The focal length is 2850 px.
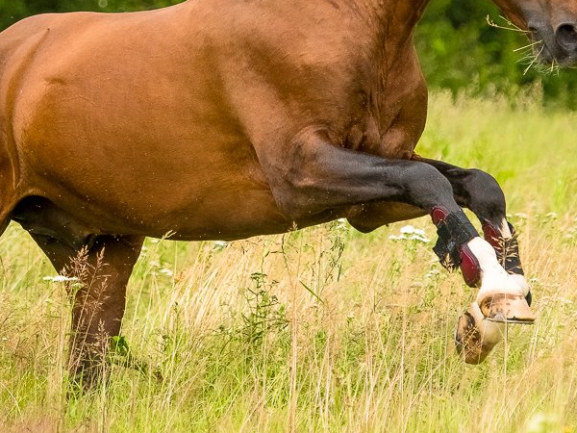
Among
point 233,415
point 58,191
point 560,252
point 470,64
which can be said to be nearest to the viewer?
point 233,415

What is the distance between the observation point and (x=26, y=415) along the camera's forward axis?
34.2 feet

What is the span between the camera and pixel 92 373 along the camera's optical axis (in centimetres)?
1243

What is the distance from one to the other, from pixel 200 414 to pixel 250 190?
0.94m

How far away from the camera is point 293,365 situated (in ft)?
34.2

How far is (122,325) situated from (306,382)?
363 centimetres

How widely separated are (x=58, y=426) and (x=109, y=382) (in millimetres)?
2117

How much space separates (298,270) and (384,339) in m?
2.70

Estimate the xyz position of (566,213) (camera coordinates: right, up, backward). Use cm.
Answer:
(176, 2, -1800)

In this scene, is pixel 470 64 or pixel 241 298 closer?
pixel 241 298

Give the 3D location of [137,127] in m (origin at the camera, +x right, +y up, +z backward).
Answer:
(-0.61, 0.36, -11.41)

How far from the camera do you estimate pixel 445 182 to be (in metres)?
10.1

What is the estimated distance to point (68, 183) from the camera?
11988 millimetres

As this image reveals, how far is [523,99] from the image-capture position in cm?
3379

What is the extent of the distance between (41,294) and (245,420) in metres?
6.35

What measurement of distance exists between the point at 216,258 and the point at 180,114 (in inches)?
167

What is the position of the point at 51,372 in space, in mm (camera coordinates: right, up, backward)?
(-973, -641, -11729)

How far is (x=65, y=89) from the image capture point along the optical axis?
11.9 m

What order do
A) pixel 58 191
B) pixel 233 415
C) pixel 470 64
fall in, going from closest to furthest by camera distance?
pixel 233 415 < pixel 58 191 < pixel 470 64

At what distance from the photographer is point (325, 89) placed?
1069 centimetres

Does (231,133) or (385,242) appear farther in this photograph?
(385,242)

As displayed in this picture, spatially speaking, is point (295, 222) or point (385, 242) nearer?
point (295, 222)

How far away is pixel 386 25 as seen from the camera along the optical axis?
10.9 meters
